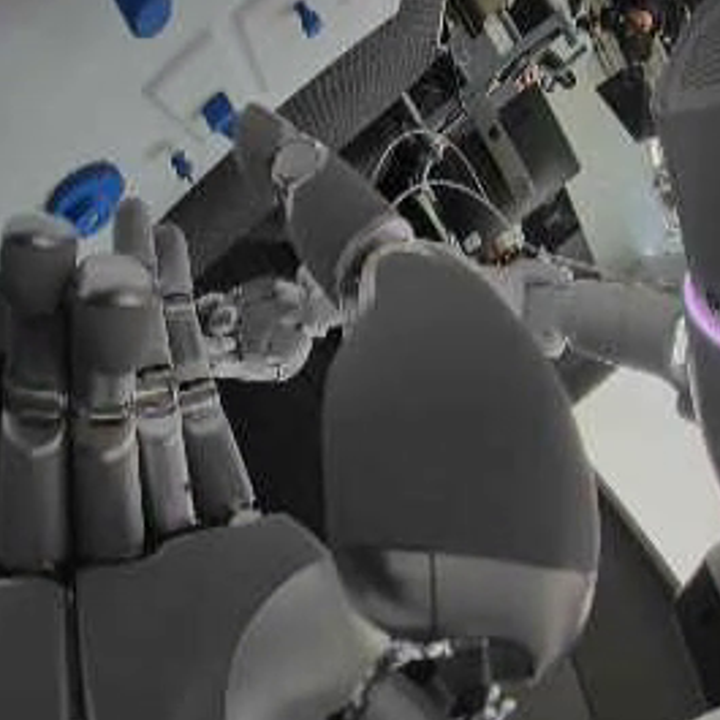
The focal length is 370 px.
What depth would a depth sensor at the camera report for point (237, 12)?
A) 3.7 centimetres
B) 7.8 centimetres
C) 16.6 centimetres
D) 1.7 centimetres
C)
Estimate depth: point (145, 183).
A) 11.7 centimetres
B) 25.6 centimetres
B)
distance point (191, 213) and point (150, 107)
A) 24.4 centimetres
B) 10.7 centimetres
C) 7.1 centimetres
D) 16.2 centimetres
A)
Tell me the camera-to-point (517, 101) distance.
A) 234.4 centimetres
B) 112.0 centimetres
B)
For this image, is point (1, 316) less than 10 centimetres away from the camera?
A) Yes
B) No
B)
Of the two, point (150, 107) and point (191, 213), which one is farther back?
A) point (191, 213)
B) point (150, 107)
A)
